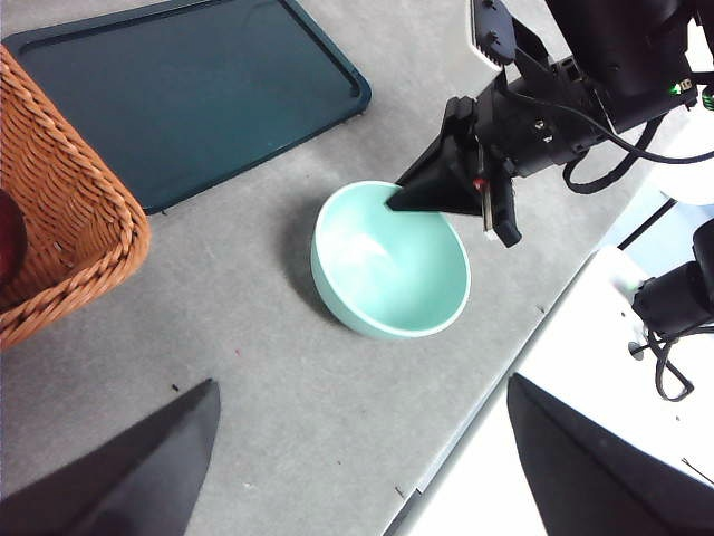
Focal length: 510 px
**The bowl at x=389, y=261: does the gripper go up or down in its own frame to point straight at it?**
down

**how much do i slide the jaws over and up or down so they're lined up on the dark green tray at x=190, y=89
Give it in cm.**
left: 14.1 cm and up: 6.2 cm

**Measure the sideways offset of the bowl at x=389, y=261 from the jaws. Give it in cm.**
right: 1.9 cm

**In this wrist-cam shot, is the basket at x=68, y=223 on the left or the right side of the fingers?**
left

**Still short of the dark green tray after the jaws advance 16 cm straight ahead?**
yes

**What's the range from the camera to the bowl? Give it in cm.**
41.7 cm

